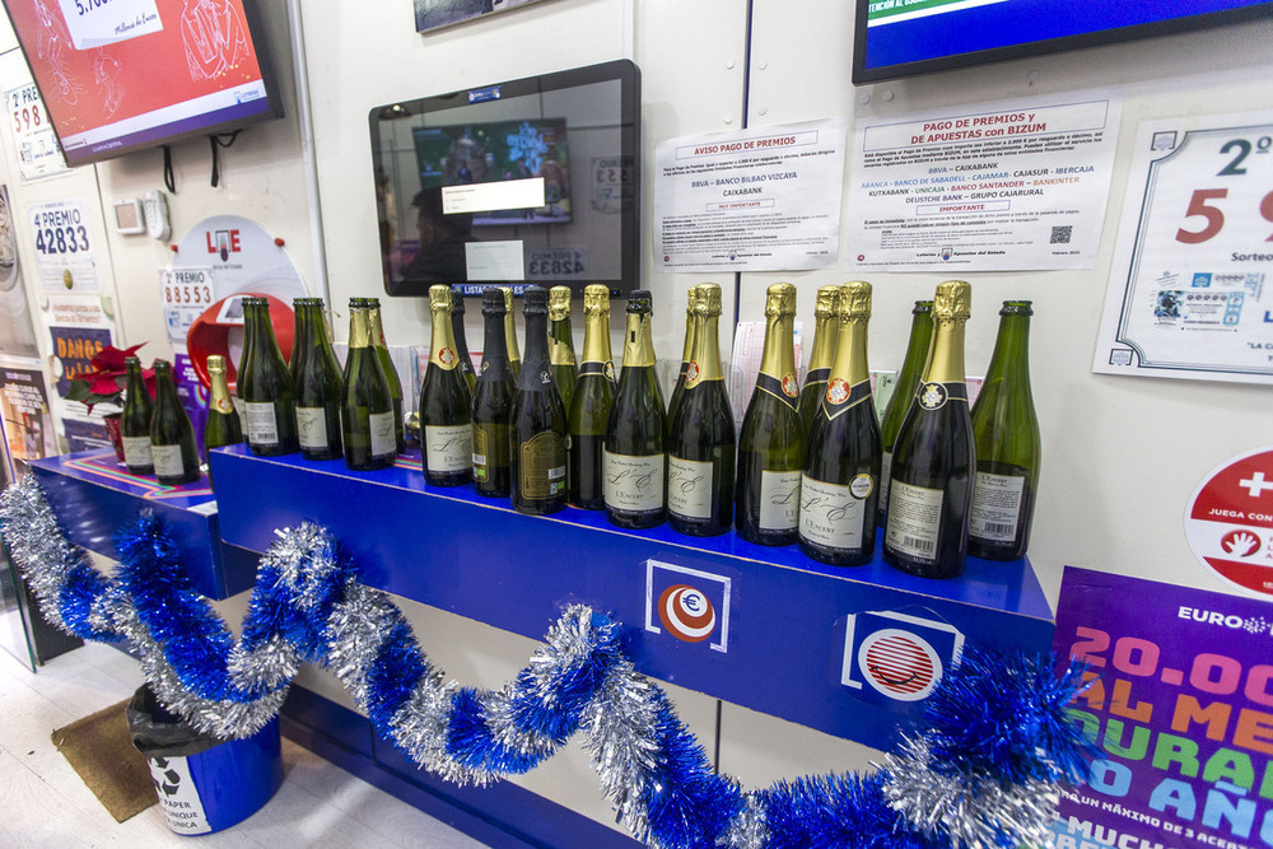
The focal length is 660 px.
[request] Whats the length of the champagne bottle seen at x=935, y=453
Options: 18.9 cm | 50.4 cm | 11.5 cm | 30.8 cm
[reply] 30.8 cm
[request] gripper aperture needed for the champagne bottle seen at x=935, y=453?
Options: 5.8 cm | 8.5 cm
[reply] 8.5 cm
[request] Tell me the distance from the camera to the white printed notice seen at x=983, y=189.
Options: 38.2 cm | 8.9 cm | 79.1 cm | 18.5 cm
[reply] 79.1 cm
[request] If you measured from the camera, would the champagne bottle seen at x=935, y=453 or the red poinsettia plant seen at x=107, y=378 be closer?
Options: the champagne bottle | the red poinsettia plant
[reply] the champagne bottle
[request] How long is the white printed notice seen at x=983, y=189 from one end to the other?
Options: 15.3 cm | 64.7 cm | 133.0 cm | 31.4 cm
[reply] 31.4 cm
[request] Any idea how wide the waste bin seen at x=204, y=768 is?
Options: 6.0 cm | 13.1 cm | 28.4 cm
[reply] 28.4 cm
